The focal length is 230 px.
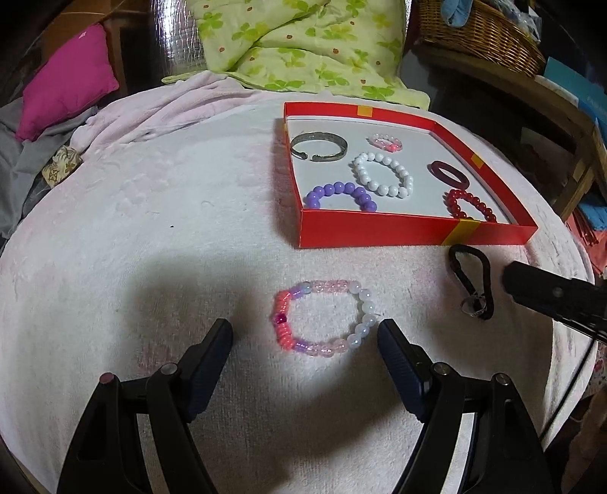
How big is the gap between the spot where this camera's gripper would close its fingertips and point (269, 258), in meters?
0.05

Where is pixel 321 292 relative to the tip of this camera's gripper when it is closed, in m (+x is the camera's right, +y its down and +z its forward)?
(0.011, -0.016, 0.006)

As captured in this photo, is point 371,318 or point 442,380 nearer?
point 442,380

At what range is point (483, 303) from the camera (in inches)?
5.07

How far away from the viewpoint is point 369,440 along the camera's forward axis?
0.09 meters

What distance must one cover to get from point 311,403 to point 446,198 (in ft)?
0.71

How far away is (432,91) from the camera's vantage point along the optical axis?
747 mm

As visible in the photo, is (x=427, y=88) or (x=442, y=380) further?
(x=427, y=88)

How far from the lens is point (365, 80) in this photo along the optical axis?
55.6 centimetres

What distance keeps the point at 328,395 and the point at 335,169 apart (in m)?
0.19

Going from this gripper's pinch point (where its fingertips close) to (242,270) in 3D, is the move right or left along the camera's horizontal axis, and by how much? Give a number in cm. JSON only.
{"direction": "left", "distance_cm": 3.9}

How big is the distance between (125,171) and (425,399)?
0.37 m

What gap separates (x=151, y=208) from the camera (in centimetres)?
18.1

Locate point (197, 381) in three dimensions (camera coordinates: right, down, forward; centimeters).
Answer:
(-3.8, 4.4, 7.0)

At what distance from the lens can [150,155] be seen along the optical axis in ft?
0.82

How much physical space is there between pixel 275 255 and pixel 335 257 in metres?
0.04

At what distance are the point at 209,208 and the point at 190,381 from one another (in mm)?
149

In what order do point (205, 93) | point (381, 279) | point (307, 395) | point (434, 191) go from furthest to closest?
point (205, 93) → point (434, 191) → point (381, 279) → point (307, 395)

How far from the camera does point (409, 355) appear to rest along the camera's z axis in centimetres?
8.1

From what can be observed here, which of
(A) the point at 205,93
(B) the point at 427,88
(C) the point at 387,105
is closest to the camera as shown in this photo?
(A) the point at 205,93

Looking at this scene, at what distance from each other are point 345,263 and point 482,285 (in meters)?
0.11

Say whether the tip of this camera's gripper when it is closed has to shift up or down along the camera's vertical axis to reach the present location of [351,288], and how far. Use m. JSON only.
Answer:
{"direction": "up", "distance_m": 0.018}

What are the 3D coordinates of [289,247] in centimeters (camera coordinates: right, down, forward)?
(-0.9, -0.9, 15.7)

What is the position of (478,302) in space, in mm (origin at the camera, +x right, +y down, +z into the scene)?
(127, 30, 131)

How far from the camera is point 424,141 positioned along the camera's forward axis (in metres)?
0.29

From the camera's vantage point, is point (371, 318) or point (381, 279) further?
point (381, 279)

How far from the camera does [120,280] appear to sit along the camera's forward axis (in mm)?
133
